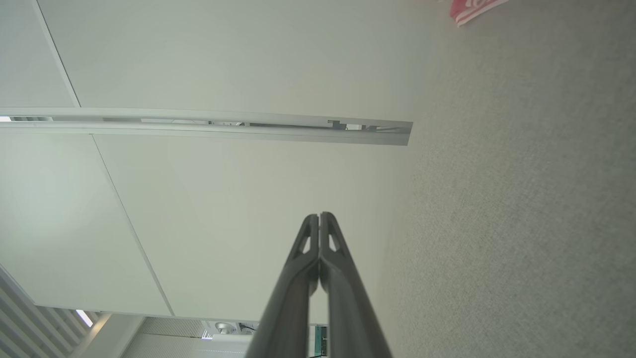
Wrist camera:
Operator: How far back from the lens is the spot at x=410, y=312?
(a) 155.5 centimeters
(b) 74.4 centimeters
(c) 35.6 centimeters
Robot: c
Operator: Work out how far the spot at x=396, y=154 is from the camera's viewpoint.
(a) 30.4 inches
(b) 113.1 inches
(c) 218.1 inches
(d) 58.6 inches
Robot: a
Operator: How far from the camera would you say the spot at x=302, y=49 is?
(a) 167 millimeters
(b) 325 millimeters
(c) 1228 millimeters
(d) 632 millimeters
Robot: d
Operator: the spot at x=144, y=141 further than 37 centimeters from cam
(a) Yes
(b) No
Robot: a
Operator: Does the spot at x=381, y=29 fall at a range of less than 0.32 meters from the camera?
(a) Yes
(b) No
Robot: b
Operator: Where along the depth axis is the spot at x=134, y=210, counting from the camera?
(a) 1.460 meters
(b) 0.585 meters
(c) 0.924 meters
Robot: c
